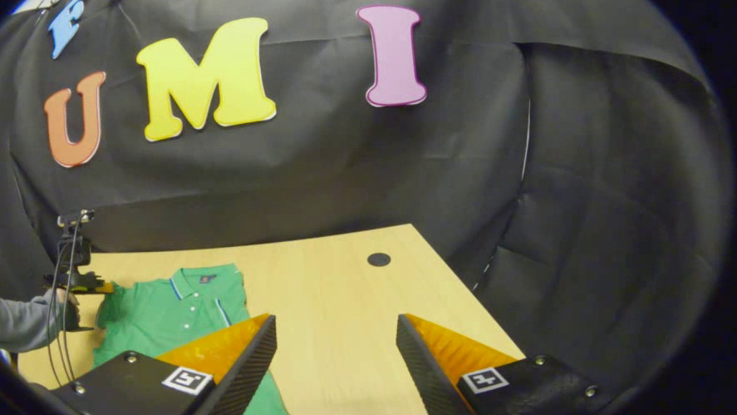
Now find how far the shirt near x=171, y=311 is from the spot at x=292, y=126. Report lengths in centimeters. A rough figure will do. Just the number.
56
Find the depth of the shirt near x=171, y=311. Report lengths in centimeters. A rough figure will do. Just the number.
41
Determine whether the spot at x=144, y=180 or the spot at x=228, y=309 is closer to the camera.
spot at x=228, y=309
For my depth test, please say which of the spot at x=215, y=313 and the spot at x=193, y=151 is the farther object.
spot at x=193, y=151
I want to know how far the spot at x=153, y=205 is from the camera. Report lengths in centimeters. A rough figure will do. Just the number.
56
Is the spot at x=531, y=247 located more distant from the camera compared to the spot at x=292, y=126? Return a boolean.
True
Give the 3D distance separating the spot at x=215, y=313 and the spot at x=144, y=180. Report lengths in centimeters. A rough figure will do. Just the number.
45
